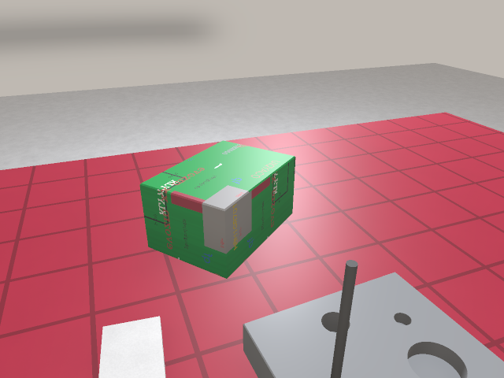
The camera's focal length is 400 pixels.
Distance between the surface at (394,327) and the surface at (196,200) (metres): 0.127
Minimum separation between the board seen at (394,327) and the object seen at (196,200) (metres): 0.054
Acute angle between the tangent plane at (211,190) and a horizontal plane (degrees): 0
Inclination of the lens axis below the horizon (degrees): 27
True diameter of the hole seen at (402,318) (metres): 0.008
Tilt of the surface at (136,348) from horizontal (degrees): 0
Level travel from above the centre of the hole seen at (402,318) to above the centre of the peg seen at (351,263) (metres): 0.054
